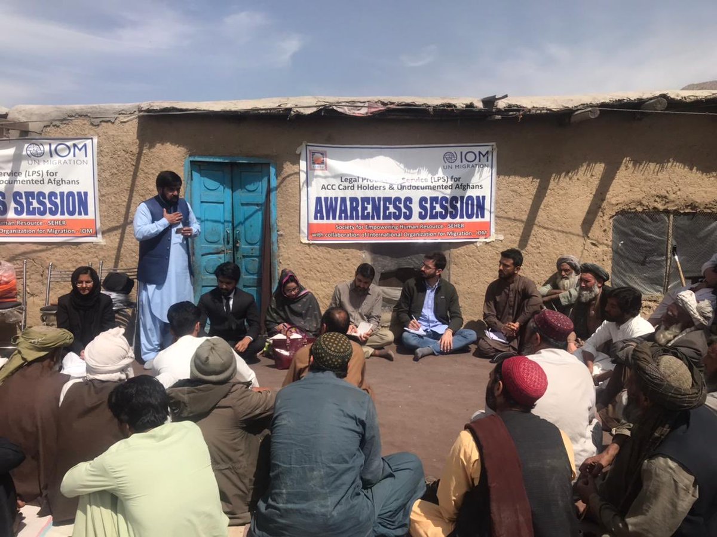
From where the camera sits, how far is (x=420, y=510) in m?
2.55

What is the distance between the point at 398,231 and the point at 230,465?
13.6 feet

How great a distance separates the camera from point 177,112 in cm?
595

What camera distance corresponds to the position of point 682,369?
6.94 ft

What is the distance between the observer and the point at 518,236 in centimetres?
652

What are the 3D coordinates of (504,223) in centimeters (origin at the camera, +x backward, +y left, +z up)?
(-651, -168, 52)

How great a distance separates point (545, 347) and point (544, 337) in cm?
7

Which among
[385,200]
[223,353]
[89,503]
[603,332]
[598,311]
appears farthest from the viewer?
[385,200]

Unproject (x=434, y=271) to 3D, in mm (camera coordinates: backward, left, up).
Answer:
(-6188, -828, -29)

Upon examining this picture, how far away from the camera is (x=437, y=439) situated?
12.9 feet

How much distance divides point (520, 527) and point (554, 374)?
0.91m

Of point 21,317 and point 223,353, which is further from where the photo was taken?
point 21,317

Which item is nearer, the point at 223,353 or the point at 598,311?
the point at 223,353

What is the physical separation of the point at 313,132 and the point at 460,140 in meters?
1.66

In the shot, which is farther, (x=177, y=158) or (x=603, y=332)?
(x=177, y=158)

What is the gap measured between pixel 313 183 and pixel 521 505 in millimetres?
4823

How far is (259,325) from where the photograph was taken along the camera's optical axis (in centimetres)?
571

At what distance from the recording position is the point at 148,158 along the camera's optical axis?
20.1 ft

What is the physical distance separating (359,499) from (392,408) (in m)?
2.13

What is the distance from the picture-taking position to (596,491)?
245cm

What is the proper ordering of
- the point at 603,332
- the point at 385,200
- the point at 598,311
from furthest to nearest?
the point at 385,200
the point at 598,311
the point at 603,332

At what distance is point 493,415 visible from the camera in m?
2.18

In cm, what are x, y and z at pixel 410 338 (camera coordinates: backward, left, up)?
(-608, -56, -75)
